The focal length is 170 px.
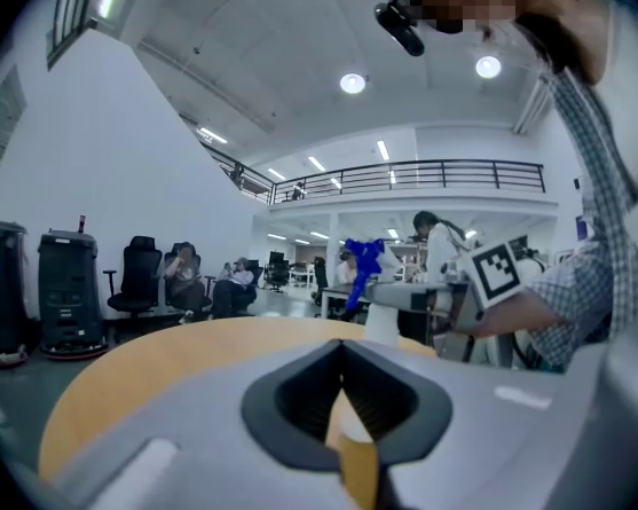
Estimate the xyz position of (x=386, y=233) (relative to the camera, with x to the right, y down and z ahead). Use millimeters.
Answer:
(1749, -572, 4263)

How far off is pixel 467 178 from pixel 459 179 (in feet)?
0.563

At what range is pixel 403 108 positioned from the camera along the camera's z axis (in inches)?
109.47

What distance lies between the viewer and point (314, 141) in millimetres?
3811

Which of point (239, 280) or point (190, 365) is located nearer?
point (190, 365)

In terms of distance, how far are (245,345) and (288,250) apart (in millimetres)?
4895

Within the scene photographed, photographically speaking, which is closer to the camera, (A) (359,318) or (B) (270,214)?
(A) (359,318)

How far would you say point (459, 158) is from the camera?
2505mm

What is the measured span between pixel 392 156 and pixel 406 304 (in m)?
5.000

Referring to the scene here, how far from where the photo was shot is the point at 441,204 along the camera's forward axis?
8.448 feet

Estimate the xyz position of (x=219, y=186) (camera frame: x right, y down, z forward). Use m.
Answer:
(-1.415, -0.971, 2.194)

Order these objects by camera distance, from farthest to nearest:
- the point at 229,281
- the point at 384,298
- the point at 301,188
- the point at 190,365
the point at 301,188
the point at 229,281
the point at 190,365
the point at 384,298

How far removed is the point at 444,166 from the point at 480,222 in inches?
58.32

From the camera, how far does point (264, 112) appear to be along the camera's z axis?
3.571 m

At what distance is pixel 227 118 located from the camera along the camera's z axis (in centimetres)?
359.3

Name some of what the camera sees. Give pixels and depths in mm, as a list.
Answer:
- bottle [365,266]: 194 mm

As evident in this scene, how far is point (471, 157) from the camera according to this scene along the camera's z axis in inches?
94.47

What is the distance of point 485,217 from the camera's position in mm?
2495
